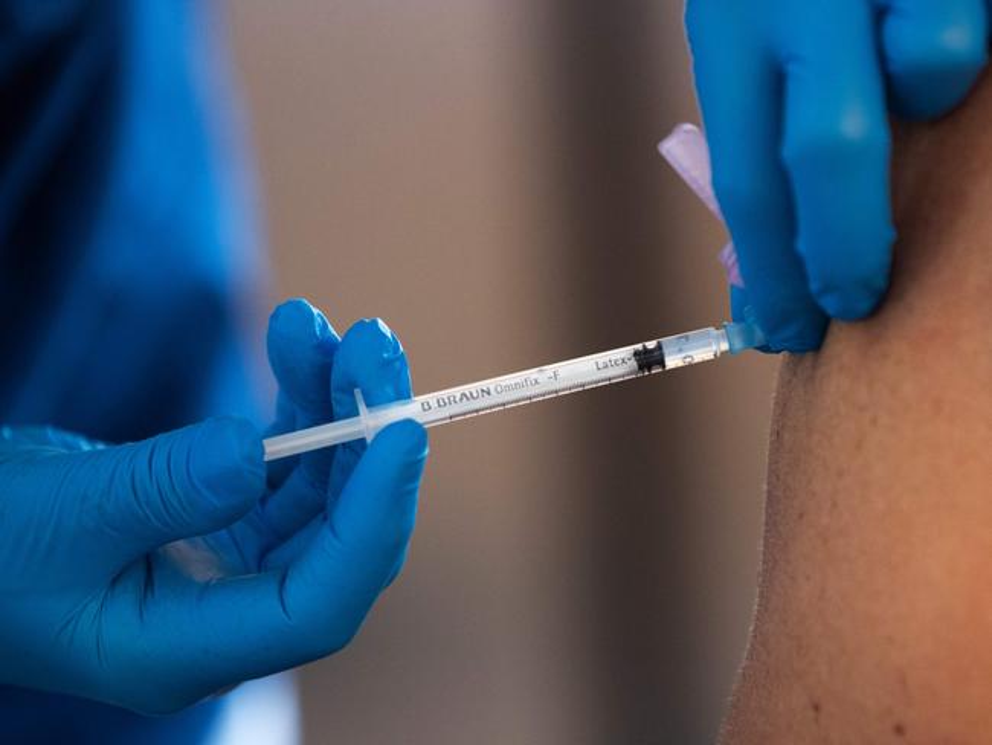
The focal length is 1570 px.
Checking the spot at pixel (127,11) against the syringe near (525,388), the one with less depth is the syringe near (525,388).
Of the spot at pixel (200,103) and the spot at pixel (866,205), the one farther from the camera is the spot at pixel (200,103).
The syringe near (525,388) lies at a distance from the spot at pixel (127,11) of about 16.7 centimetres.
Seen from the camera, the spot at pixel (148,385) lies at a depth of 42.4 centimetres.
